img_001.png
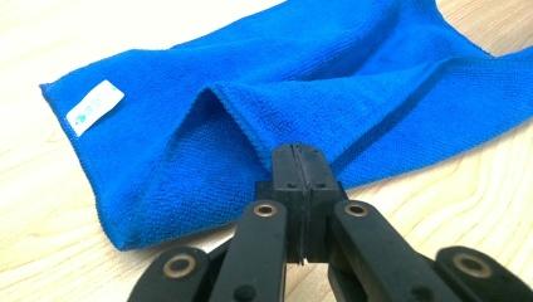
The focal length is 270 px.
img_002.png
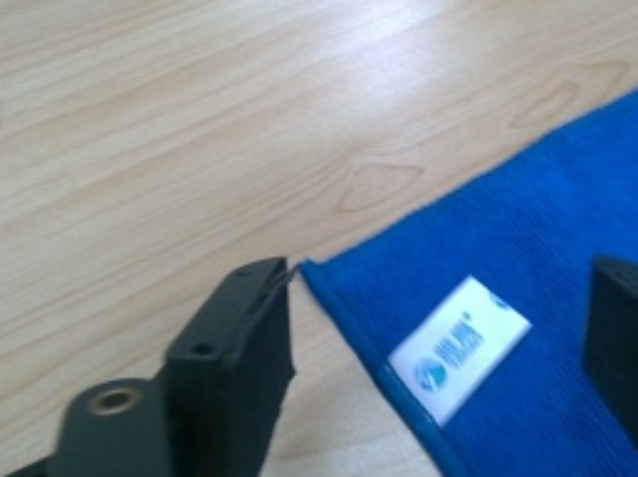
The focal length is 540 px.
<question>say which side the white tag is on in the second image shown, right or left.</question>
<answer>right</answer>
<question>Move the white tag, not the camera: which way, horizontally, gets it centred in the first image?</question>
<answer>right</answer>
